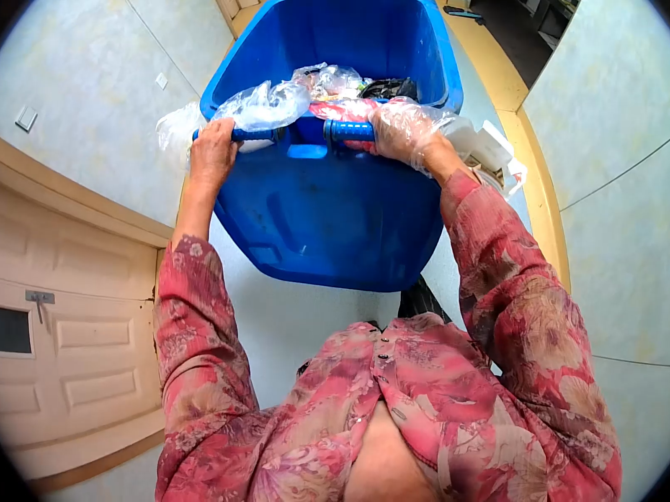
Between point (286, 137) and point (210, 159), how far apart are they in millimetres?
136

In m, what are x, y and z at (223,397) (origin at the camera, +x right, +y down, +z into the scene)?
(-0.106, 0.138, 0.198)

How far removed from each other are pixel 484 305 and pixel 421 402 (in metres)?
0.122

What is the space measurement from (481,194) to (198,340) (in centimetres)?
33.4

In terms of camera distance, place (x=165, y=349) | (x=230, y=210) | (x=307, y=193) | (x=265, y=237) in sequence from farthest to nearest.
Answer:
(x=265, y=237)
(x=230, y=210)
(x=307, y=193)
(x=165, y=349)

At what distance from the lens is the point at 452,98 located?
0.365m

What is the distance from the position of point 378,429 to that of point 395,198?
1.427ft

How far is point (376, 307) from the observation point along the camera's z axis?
1.275 m

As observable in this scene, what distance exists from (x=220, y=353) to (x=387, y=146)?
1.070ft

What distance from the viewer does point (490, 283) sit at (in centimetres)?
24.8

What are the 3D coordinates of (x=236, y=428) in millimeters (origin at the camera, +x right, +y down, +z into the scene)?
(-89, 159, 177)

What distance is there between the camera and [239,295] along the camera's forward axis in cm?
136.3

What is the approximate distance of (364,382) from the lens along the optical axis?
0.765ft

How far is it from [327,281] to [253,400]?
2.259 feet

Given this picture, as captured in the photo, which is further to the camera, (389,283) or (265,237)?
(389,283)

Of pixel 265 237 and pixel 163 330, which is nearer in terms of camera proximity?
pixel 163 330

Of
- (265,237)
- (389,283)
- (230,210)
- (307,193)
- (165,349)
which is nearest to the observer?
(165,349)

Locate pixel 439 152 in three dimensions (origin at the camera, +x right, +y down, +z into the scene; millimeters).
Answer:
(123, -116, 270)

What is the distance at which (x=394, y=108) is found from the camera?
0.976 feet

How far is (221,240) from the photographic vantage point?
1264mm

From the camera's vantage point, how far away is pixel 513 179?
45.1cm

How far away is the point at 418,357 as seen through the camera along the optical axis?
31.2 cm
